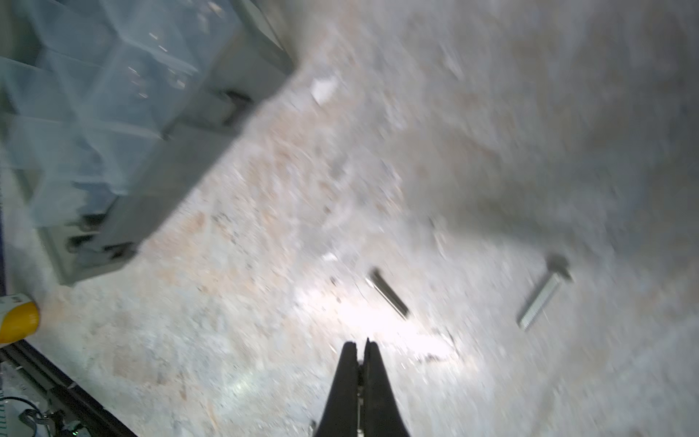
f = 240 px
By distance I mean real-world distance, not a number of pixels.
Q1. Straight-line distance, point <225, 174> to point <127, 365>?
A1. About 0.279 m.

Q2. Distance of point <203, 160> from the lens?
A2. About 0.210 m.

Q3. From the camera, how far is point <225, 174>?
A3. About 0.211 m.

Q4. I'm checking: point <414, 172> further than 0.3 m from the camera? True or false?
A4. False.

